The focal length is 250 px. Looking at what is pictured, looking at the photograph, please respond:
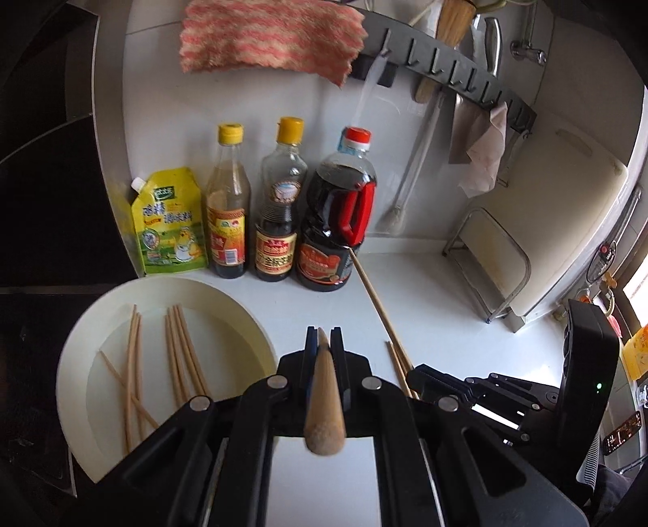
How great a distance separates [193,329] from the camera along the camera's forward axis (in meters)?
0.30

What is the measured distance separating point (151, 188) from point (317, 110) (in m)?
0.28

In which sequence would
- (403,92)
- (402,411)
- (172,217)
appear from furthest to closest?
(172,217)
(403,92)
(402,411)

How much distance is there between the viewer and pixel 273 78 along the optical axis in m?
0.26

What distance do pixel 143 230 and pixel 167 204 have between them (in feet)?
0.21

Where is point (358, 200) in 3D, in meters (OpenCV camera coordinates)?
(0.045, -0.092, 0.311)

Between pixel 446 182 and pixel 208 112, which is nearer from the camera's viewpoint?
pixel 208 112

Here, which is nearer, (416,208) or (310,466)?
(310,466)

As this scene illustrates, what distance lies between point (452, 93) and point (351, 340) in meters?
0.45

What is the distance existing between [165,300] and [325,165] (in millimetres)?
290

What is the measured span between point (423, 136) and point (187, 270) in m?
0.48

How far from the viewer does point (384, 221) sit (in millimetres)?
486

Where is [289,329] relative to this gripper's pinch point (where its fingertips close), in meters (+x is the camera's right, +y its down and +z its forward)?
(-0.051, 0.052, 0.232)

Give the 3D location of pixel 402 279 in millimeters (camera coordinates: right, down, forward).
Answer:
(161, 17, 490)

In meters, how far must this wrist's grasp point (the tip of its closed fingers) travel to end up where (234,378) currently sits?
0.20

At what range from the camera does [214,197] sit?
11.91 inches

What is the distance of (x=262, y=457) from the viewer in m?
0.05

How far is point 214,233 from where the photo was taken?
0.33 metres

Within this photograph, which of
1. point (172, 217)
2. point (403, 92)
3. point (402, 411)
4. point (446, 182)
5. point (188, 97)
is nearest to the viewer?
point (402, 411)

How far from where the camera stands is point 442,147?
38.2 centimetres

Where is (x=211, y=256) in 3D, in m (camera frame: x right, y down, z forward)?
(-0.202, -0.026, 0.415)

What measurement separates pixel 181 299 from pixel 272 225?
0.553 ft

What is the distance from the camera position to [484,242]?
0.46 m

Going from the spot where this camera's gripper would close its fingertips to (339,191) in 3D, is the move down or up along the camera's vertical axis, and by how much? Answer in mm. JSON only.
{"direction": "up", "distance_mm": 136}

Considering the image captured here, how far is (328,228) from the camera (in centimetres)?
34.9

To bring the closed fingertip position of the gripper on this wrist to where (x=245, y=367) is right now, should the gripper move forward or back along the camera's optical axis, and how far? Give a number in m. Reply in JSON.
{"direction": "forward", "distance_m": 0.152}
